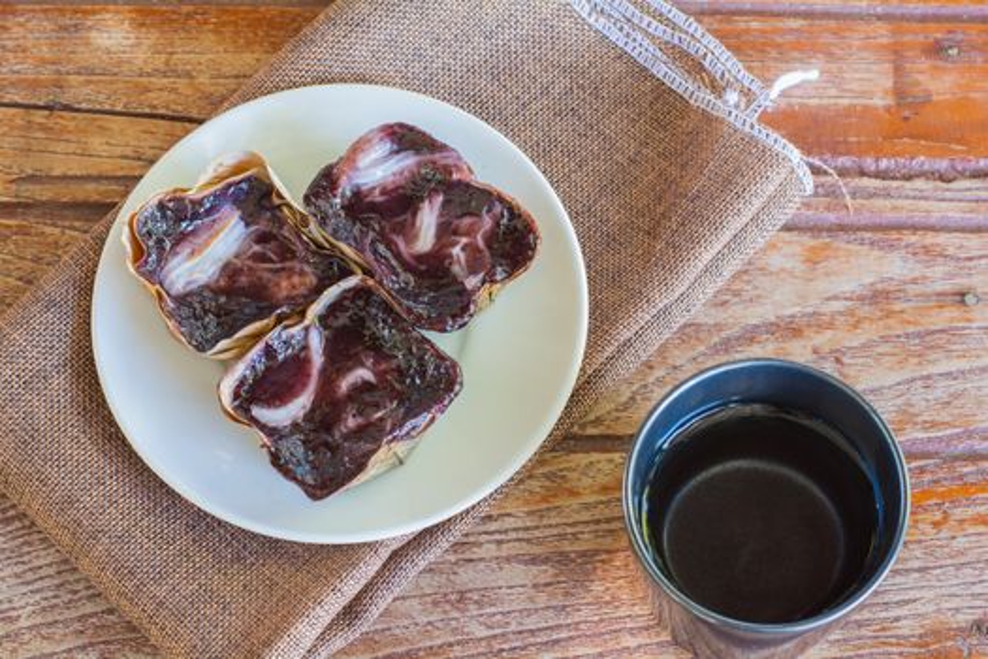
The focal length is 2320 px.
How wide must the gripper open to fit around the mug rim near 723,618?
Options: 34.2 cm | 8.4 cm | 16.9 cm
8.4 cm
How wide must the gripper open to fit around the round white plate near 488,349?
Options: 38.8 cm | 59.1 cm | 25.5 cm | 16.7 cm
16.7 cm
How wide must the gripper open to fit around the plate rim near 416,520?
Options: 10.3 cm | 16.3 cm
16.3 cm
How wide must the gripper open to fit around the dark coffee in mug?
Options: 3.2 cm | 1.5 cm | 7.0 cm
7.0 cm
